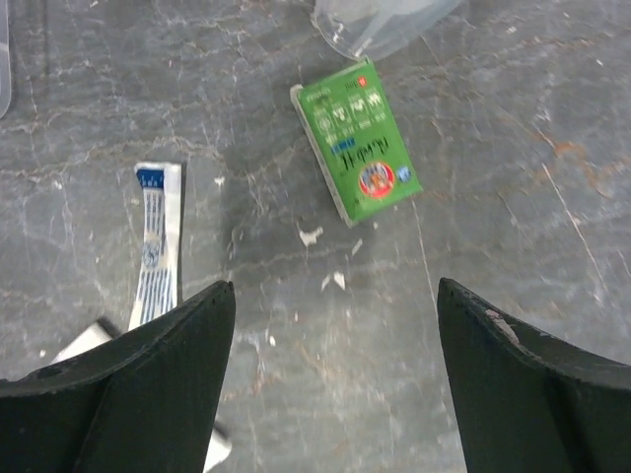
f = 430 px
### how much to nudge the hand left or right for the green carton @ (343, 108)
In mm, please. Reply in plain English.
With respect to the gripper tips, the lateral displacement of the green carton @ (343, 108) is 4mm right.

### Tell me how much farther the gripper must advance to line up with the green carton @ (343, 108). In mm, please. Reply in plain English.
The fingertips would draw even with the green carton @ (343, 108) after a forward move of 67mm.

